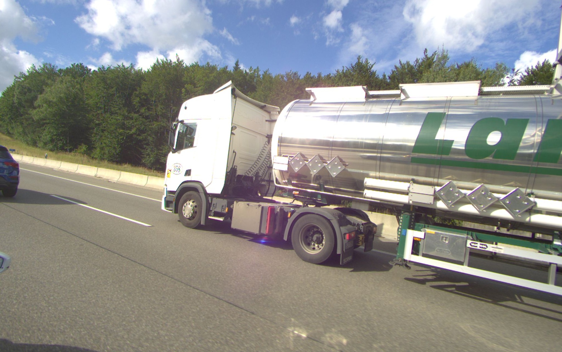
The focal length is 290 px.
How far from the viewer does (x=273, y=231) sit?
651 cm

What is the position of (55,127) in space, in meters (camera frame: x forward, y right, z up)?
(64.09, -50.41, 11.93)

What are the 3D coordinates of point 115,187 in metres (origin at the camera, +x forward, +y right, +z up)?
(17.91, -10.36, -0.18)

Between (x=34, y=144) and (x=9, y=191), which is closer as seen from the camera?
(x=9, y=191)

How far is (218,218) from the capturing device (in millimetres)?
7379

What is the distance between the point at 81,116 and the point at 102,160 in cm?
1732

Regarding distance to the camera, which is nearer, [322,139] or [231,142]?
[322,139]

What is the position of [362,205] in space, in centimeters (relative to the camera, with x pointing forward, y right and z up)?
(700, 195, -51)

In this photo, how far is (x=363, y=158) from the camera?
5.67m

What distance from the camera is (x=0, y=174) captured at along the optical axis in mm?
7351

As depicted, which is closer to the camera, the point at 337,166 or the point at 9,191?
the point at 337,166

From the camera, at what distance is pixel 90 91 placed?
66419mm

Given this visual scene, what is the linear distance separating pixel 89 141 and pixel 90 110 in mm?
10298

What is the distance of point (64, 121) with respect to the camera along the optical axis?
64.3 metres

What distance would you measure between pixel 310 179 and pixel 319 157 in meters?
0.60

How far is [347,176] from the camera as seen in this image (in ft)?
19.2

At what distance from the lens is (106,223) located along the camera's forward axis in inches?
279

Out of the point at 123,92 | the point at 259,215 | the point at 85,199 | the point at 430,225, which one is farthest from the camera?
the point at 123,92

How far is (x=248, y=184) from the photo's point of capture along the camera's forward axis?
6837mm

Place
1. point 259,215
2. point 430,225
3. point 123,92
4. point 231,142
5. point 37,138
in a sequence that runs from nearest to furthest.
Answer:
point 430,225, point 259,215, point 231,142, point 123,92, point 37,138

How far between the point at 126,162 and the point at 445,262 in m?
69.1

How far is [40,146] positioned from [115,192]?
7397 cm

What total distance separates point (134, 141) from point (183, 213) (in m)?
60.5
